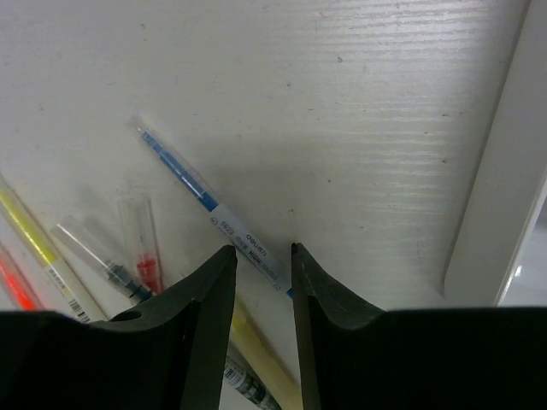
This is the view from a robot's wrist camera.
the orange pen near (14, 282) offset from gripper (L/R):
5.4 inches to the left
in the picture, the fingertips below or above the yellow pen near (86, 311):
above
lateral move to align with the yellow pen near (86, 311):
3.7 inches to the left
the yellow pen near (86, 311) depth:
7.0 inches
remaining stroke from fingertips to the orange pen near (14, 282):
0.2 inches
